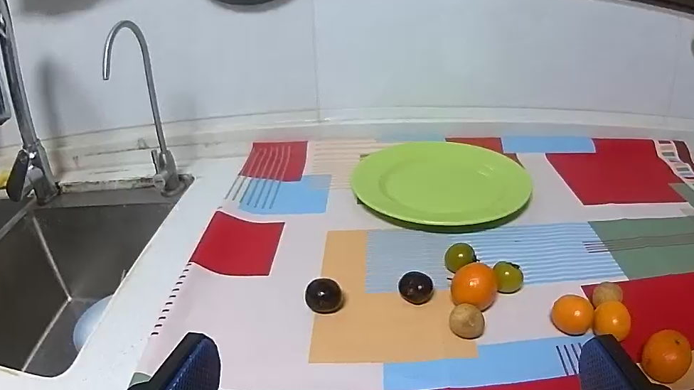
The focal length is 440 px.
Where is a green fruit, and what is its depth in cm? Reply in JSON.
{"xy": [509, 277], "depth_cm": 36.3}
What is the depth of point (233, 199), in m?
0.496
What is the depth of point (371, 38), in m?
0.583
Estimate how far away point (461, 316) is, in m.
0.321
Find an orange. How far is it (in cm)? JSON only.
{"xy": [667, 354], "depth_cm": 26.4}
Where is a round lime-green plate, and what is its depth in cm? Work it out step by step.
Position in the image: (441, 184)
Edges: (350, 184), (532, 184)
Span in pixels = 532 - 350 = 182 px
True span ≈ 21.8 cm
Depth = focal length · true span / span in pixels = 440 · 21.8 / 182 = 52.7 cm
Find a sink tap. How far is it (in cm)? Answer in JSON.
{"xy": [31, 171], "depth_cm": 52.2}
